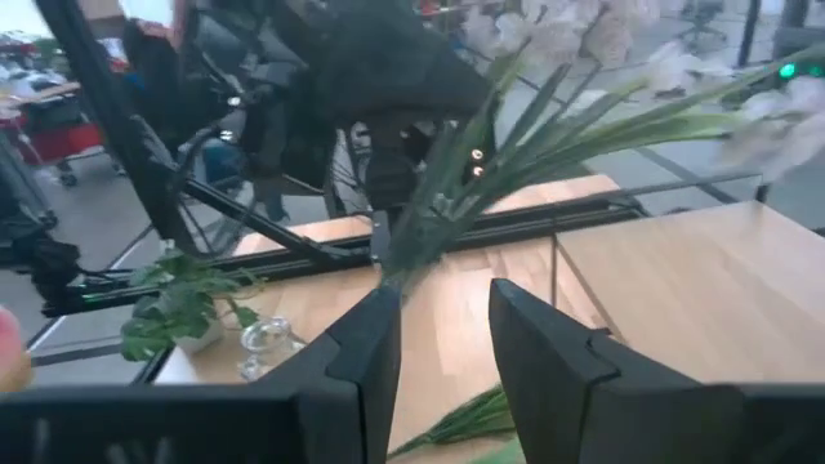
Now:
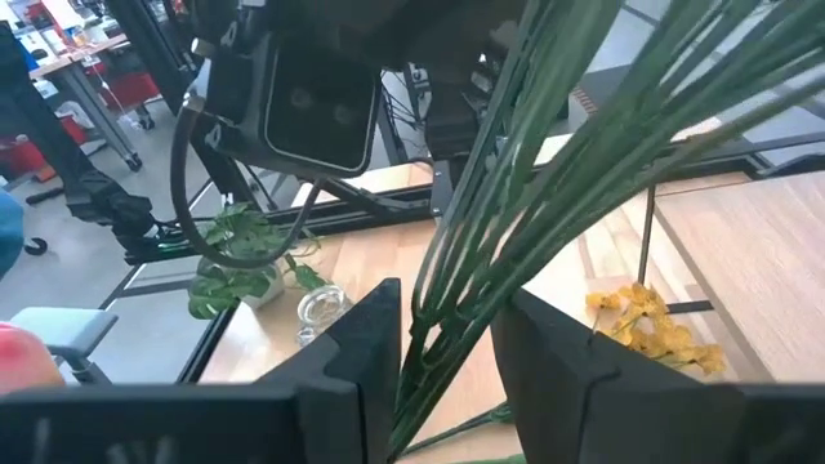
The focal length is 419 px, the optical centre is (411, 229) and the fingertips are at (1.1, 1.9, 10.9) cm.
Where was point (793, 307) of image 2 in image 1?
[667, 323]
